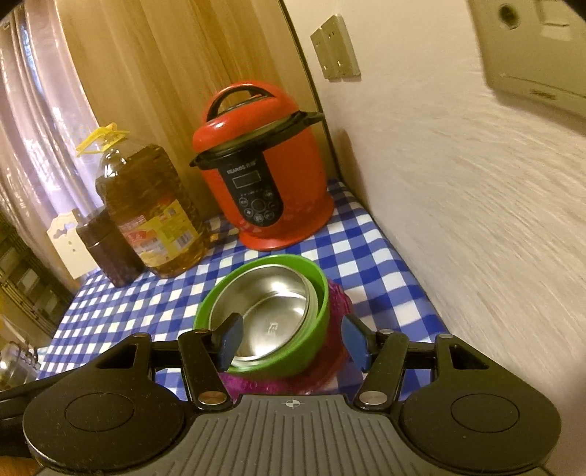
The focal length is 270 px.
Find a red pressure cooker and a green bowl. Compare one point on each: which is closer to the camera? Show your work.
Red pressure cooker: at (259, 161), depth: about 38.8 cm
Green bowl: at (292, 359), depth: about 22.2 cm
Compare the depths: 22.2 < 38.8
Closer: green bowl
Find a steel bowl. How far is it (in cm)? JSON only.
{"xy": [271, 296], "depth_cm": 31.4}
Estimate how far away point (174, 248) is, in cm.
51.6
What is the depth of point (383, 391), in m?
0.060
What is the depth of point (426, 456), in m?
0.037
